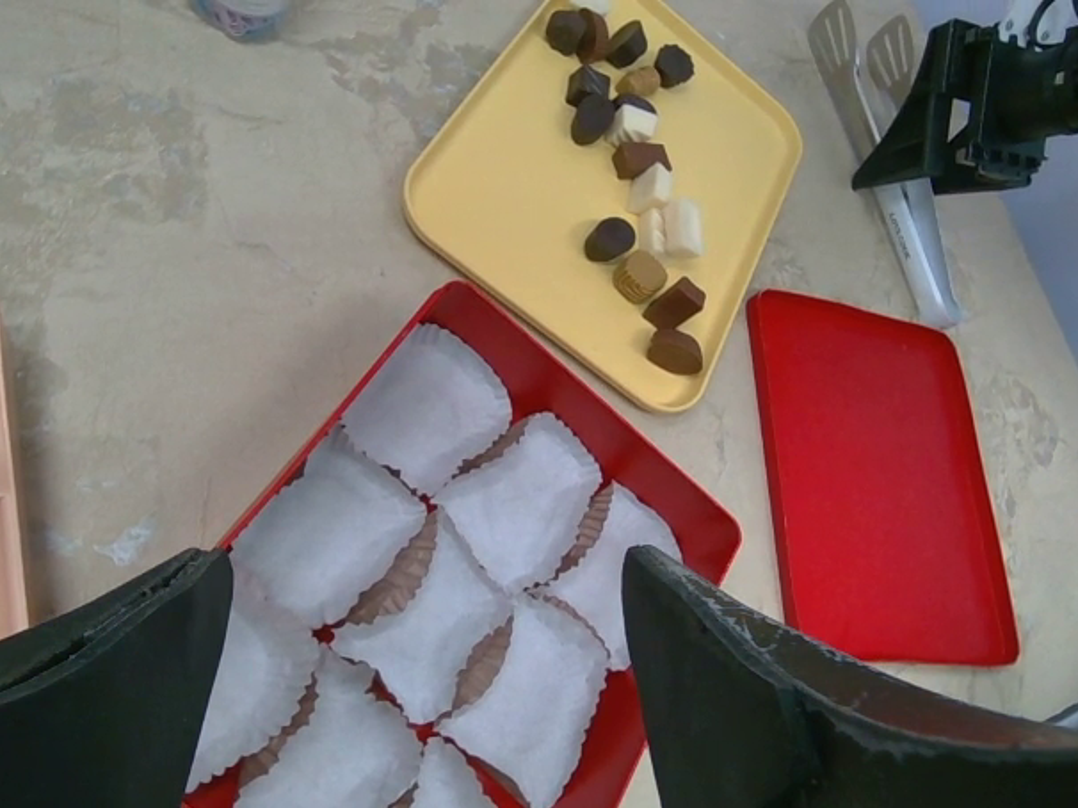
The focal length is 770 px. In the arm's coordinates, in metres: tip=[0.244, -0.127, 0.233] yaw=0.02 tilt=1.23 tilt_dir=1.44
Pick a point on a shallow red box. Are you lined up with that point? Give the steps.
Shallow red box: at (548, 390)
Spot straight below the gripper: (262, 652)
Error right in the picture ≈ 0.128 m
Error up in the picture ≈ 0.131 m
Picture right, in the arm's axes = (cos(yaw), sin(yaw)) = (cos(0.02), sin(0.02)) = (1.000, 0.020)
Picture up, in the arm's axes = (-sin(yaw), cos(yaw)) = (-0.020, 1.000)
Move = error right × picture right + error up × picture up = 0.128 × (1.000, 0.020) + 0.131 × (-0.020, 1.000) = (0.125, 0.134) m
Goal = tip + move = (0.244, -0.127) + (0.125, 0.134) = (0.369, 0.007) m
Distance to move = √(0.125² + 0.134²) = 0.183 m
Lined up (within 0.02 m)? 0.183 ≥ 0.02, so no
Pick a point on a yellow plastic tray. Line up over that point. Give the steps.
Yellow plastic tray: at (511, 191)
Spot straight below the gripper: (262, 652)
Error right in the picture ≈ 0.125 m
Error up in the picture ≈ 0.278 m
Picture right, in the arm's axes = (cos(yaw), sin(yaw)) = (cos(0.02), sin(0.02)) = (1.000, 0.020)
Picture up, in the arm's axes = (-sin(yaw), cos(yaw)) = (-0.020, 1.000)
Move = error right × picture right + error up × picture up = 0.125 × (1.000, 0.020) + 0.278 × (-0.020, 1.000) = (0.119, 0.281) m
Goal = tip + move = (0.244, -0.127) + (0.119, 0.281) = (0.363, 0.154) m
Distance to move = √(0.119² + 0.281²) = 0.305 m
Lined up before moving (within 0.02 m)? 0.305 ≥ 0.02, so no
